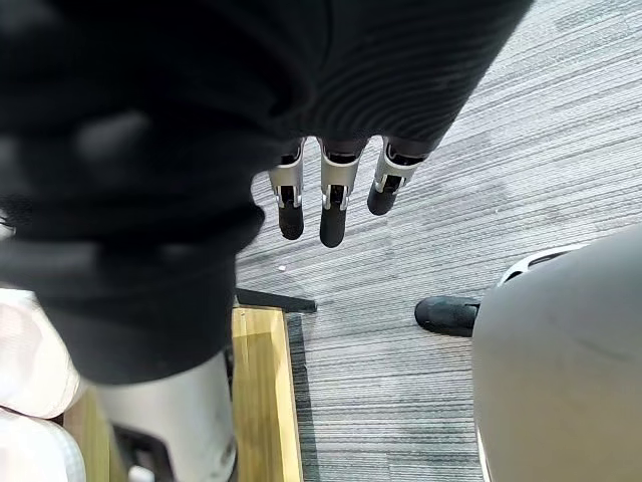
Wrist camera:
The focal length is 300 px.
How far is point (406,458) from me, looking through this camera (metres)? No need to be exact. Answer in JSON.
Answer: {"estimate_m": 0.53}
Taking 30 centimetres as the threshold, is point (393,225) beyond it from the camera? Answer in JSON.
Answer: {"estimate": true}
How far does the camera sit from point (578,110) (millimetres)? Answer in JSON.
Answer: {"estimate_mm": 508}
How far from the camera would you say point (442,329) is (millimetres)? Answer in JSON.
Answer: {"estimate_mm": 529}
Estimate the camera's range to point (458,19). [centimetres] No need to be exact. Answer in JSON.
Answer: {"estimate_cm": 5}
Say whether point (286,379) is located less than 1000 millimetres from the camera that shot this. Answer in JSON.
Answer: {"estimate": true}
